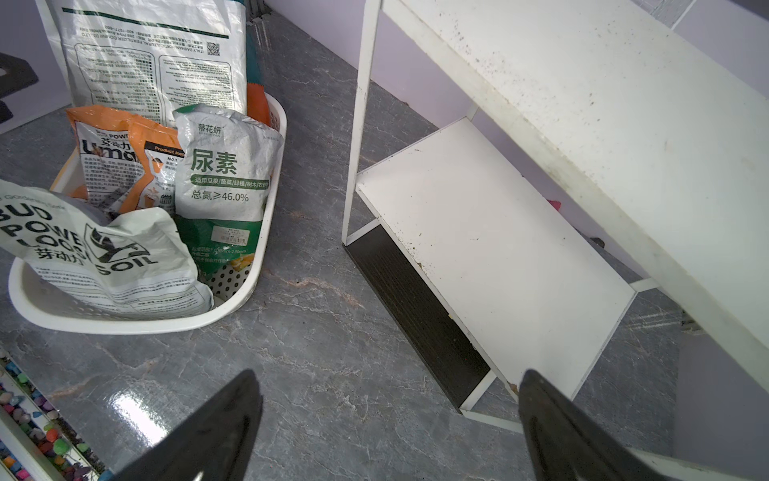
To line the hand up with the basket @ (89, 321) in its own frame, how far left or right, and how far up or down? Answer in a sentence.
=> The alignment correction needed for the basket @ (89, 321) in the gripper's frame is 30.0 centimeters left and 10.6 centimeters down.
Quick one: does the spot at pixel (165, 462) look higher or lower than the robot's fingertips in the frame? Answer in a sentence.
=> In the frame, the spot at pixel (165, 462) appears lower than the robot's fingertips.
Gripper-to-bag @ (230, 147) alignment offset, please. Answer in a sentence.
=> To center the bag @ (230, 147) on the tool axis, the gripper moves 17.6 centimeters left and 3.4 centimeters up.
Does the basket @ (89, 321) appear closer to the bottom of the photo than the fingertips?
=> No.
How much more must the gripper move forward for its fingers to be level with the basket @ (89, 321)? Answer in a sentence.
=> Projected onto the approach axis, the distance from the fingertips to the basket @ (89, 321) comes to 14.0 centimeters.
